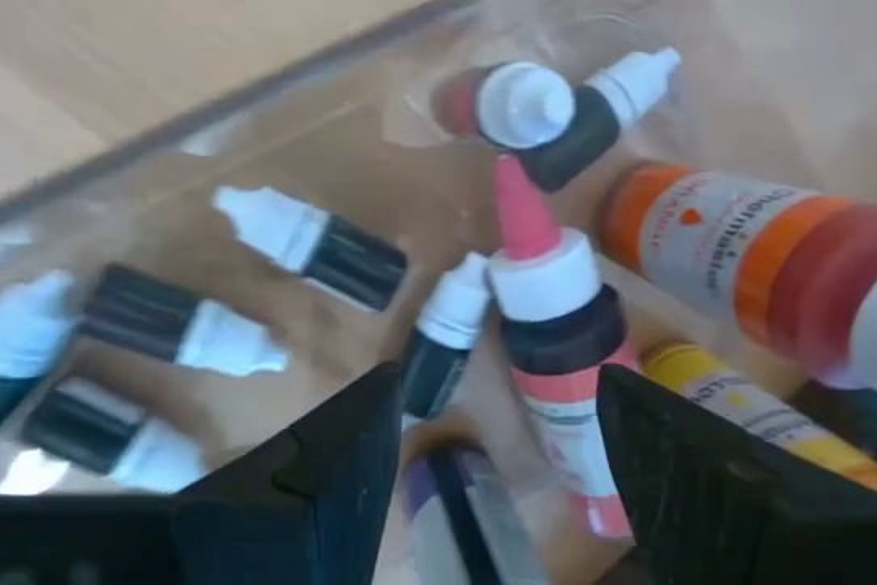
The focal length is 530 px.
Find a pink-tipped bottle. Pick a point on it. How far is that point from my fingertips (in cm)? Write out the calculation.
Where the fingertips would meet: at (502, 381), depth ≈ 10.9 cm
Pink-tipped bottle: at (562, 324), depth ≈ 13.3 cm
Ahead = object depth - fingertip depth = 13.3 - 10.9 = 2.4 cm
Right of the fingertips ≈ 1.8 cm
Down from the fingertips ≈ -1.0 cm
Straight-line distance = √(ahead² + right² + down²) = √(2.4² + 1.8² + (-1.0)²) = 3.2 cm
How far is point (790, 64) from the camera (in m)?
0.15
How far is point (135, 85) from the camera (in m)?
0.12
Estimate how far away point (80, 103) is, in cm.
11.9
